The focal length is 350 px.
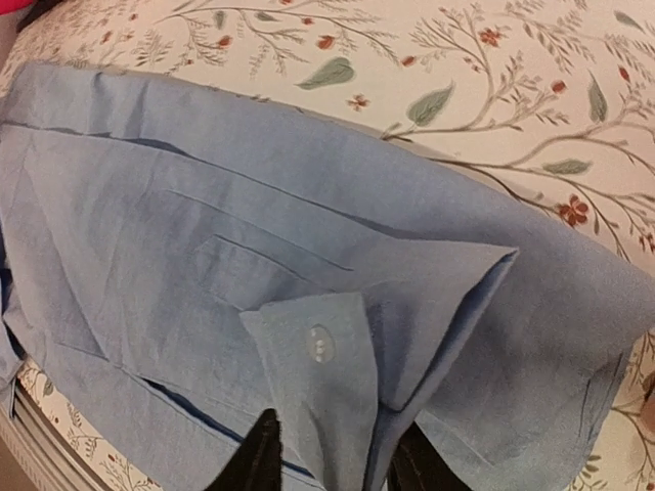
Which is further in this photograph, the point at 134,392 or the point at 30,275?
the point at 30,275

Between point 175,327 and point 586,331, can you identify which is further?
point 175,327

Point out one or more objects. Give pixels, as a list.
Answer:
- buttoned cuff [307,347]

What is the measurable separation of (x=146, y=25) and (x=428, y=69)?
0.821 feet

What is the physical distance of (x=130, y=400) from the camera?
0.633 feet

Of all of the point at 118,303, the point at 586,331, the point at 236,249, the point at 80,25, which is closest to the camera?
the point at 586,331

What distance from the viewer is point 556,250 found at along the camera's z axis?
13.2 cm

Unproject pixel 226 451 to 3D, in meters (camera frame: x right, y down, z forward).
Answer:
(-0.061, 0.123, 0.175)

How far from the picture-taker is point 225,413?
0.18 m

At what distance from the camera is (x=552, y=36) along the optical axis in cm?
14.8

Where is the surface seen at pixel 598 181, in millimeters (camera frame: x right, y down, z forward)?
(135, -31, 137)

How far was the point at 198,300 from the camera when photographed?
18.6cm

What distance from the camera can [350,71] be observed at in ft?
0.59

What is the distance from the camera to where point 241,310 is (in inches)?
6.96

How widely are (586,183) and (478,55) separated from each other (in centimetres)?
8.9

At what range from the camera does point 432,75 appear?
166 millimetres

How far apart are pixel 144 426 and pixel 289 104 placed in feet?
0.74

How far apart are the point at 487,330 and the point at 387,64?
0.478 ft
